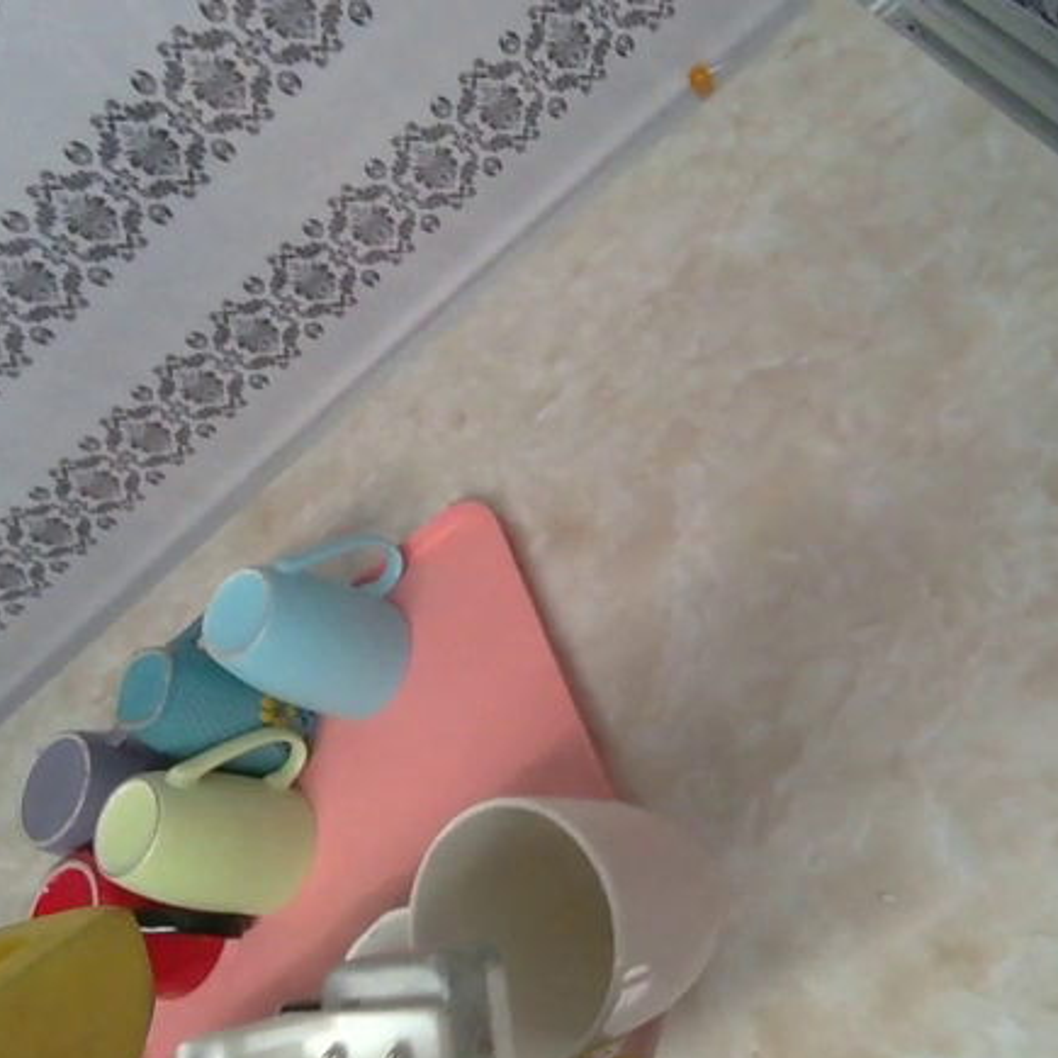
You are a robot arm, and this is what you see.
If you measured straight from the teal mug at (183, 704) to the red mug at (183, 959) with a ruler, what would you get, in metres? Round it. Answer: ~0.16 m
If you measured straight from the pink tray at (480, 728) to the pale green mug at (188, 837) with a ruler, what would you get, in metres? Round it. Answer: ~0.17 m
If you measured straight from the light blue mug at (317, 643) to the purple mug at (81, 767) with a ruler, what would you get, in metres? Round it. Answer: ~0.19 m
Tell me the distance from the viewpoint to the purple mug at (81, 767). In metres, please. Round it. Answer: ~0.60 m
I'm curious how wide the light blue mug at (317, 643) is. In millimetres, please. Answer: ~119 mm
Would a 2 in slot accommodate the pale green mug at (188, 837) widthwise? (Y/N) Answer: N
